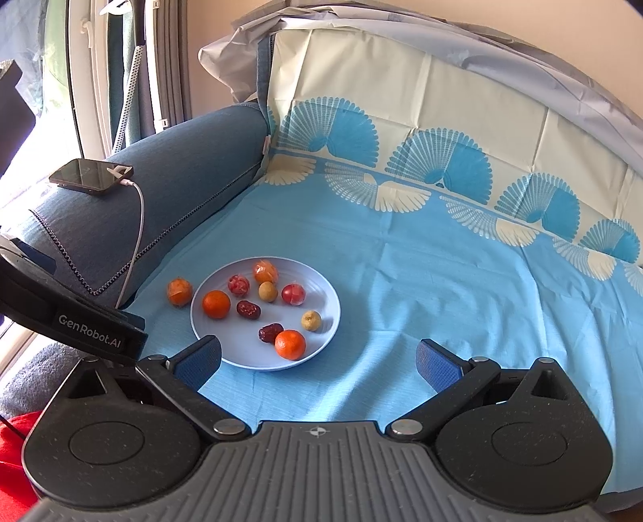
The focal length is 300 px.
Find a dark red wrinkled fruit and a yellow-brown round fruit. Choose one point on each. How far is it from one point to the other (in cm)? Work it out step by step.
Dark red wrinkled fruit: pixel (246, 308), depth ≈ 38.3 cm
Yellow-brown round fruit: pixel (311, 319), depth ≈ 37.5 cm
Difference across the image ≈ 8.6 cm
Depth difference = 38.3 - 37.5 = 0.8 cm
Distance = √(difference across the image² + depth difference²) = √(8.6² + 0.8²) = 8.6 cm
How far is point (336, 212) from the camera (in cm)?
61.5
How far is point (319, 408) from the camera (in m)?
0.307
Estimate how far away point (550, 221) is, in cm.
61.6
